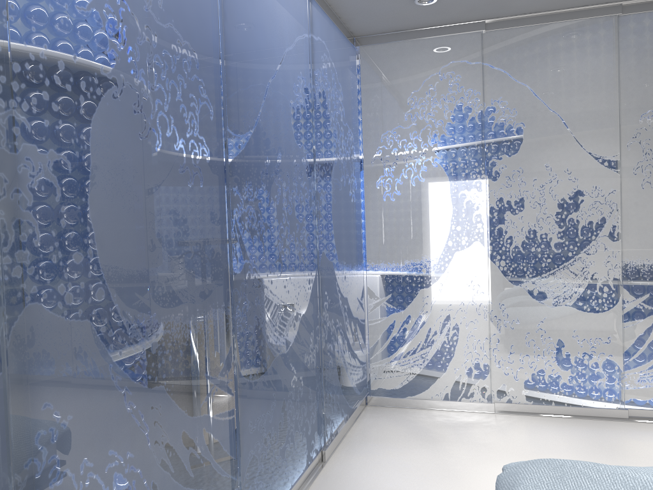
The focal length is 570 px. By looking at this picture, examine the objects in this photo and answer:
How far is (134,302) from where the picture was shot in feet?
5.50

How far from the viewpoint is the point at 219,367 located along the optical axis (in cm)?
217

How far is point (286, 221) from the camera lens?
283 centimetres

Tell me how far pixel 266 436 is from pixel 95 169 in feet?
4.94

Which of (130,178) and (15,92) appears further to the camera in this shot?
(130,178)

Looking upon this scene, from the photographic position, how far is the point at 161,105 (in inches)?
72.4

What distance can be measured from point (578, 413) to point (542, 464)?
215 centimetres

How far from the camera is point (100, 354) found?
153cm

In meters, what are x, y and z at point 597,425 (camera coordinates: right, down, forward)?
(1.77, 1.18, 3.70)

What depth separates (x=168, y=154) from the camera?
73.6 inches

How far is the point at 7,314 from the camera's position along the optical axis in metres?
1.25

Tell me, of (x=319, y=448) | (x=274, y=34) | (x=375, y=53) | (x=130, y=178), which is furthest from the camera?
(x=375, y=53)

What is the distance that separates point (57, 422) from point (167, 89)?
1.08 meters

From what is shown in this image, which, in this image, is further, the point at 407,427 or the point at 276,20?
the point at 407,427

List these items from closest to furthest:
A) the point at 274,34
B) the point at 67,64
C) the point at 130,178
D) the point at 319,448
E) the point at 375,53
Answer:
the point at 67,64
the point at 130,178
the point at 274,34
the point at 319,448
the point at 375,53

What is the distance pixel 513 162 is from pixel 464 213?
48 cm

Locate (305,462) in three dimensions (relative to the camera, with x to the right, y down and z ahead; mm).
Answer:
(-111, 1163, 3020)

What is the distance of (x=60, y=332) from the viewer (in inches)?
54.9

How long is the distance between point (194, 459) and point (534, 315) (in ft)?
8.97

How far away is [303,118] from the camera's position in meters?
3.12

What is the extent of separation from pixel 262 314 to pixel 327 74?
170 centimetres

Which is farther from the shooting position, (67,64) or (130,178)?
(130,178)

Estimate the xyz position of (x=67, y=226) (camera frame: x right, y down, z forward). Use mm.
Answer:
(-652, -46, 1423)
